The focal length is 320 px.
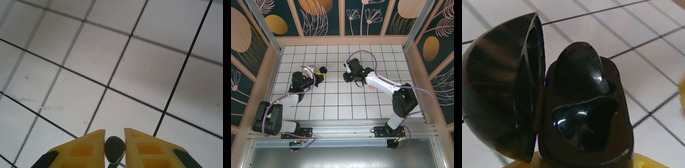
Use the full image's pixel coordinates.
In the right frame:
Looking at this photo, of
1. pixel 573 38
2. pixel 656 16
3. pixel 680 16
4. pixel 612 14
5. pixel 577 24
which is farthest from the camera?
pixel 680 16

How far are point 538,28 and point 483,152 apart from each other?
23.2 centimetres

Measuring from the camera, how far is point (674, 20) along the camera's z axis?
0.668 metres

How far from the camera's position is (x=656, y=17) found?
0.647 m

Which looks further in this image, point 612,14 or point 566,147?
point 612,14

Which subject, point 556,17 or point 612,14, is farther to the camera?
point 612,14

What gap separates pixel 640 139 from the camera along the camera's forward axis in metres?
0.377

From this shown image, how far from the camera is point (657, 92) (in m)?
0.457

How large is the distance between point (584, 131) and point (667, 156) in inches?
12.86

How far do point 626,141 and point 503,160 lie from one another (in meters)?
0.248

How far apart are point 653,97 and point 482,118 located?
401mm

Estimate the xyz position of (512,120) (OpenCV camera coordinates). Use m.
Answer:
(-0.012, 0.007, 0.064)

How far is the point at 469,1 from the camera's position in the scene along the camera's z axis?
45.1 centimetres

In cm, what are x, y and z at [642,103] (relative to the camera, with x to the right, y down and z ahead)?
(9.2, 2.5, 42.9)

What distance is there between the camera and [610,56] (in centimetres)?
48.0

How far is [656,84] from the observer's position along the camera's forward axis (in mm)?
471

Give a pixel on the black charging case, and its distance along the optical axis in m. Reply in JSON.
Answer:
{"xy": [586, 127], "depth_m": 0.073}

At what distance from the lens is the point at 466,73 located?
0.068 metres
